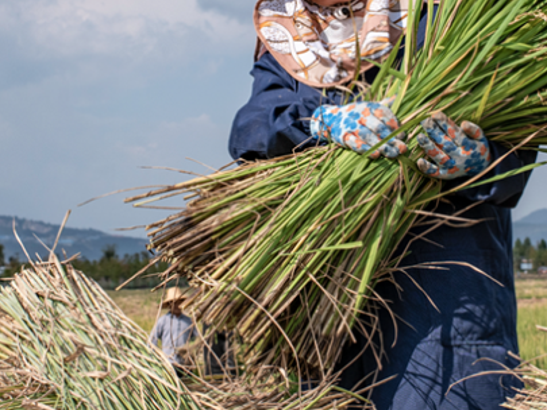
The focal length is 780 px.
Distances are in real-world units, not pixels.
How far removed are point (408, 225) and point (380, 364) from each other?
345mm

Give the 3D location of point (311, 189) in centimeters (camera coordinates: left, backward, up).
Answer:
(-8, -170, 4)

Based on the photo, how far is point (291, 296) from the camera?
1.71 m

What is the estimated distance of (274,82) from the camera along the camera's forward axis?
202cm

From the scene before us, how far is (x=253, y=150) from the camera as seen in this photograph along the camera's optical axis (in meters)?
1.87

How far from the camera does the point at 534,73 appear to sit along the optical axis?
5.52ft

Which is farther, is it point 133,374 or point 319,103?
point 319,103

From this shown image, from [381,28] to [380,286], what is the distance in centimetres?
63

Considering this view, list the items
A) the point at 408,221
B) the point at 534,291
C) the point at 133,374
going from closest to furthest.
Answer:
the point at 133,374, the point at 408,221, the point at 534,291

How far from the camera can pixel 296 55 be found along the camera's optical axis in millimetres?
1991

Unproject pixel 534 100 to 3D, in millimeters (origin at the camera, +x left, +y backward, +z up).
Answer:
(-581, -1703, 233)

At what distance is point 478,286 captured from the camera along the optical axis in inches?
72.5

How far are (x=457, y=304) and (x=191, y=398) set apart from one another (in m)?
0.69

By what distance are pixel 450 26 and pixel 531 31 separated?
0.59 ft

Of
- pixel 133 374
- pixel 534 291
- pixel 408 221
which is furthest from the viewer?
pixel 534 291

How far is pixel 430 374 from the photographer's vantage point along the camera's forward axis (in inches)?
71.6

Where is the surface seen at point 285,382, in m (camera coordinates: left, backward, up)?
(-0.03, -1.73, -0.39)

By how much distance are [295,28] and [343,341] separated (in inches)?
32.3

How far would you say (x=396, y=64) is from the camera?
1.94m

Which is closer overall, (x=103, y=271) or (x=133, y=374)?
(x=133, y=374)

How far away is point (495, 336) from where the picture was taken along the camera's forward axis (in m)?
1.85

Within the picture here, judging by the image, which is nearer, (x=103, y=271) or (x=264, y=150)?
(x=264, y=150)

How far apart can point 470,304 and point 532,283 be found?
99.2ft
